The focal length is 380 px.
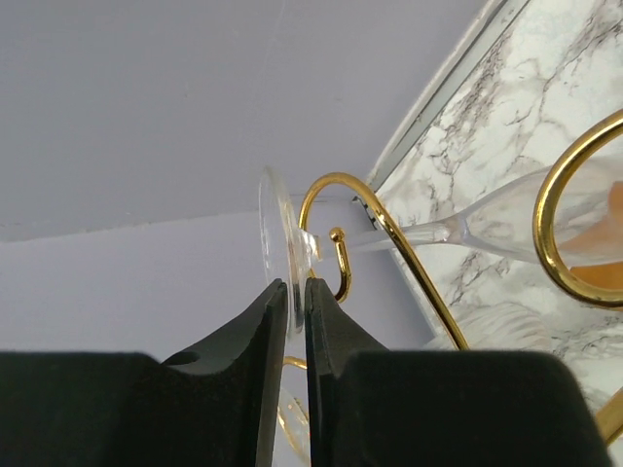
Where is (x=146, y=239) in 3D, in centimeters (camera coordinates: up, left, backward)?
(-0.2, 22.8, -51.3)

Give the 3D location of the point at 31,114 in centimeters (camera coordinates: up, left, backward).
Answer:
(11.2, 25.4, -33.8)

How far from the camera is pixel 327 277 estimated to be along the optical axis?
59.1 centimetres

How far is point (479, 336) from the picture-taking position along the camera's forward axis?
48.5 cm

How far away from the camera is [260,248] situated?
1.887 ft

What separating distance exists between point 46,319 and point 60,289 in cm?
3.8

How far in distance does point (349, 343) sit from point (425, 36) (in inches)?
18.17

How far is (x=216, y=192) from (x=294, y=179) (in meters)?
0.121

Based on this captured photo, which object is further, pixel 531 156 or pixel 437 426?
pixel 531 156

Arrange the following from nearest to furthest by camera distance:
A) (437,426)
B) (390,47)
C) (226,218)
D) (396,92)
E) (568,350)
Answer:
(437,426)
(568,350)
(390,47)
(396,92)
(226,218)

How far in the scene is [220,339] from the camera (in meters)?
0.086

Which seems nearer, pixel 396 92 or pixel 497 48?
pixel 497 48

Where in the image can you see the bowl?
[526, 219]

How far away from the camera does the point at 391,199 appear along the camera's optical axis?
0.599 meters

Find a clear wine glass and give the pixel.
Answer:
(277, 238)

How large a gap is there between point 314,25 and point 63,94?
0.795 feet

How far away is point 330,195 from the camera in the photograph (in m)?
0.668

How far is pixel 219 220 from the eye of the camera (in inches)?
22.72

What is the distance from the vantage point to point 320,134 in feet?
1.715
